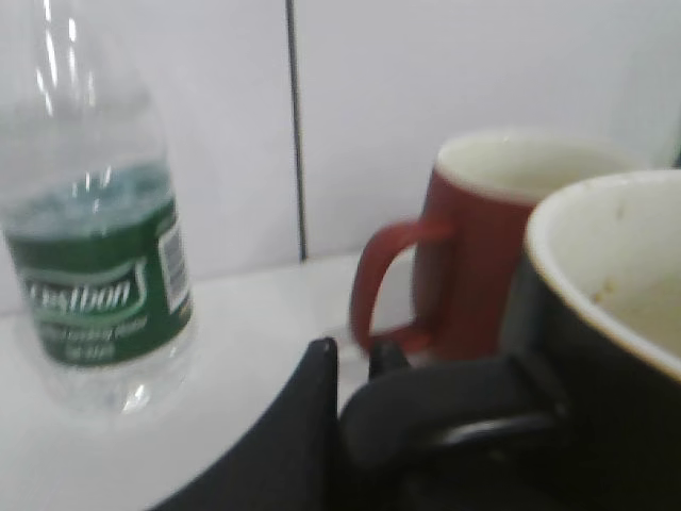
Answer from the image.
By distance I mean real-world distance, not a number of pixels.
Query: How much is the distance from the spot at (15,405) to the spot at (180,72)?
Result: 0.160 m.
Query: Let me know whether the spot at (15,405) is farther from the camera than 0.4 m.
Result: No.
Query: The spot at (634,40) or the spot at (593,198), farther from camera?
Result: The spot at (634,40).
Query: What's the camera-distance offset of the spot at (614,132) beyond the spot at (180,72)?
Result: 0.103 m.
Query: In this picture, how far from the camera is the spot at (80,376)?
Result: 0.197 m.
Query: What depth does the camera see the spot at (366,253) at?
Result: 0.196 m.
